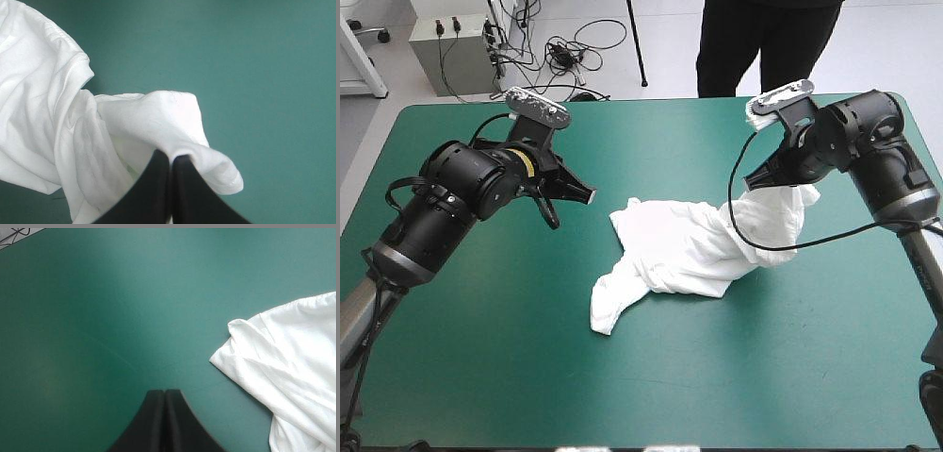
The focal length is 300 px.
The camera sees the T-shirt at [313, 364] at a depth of 34.9cm.
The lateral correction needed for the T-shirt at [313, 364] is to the right.
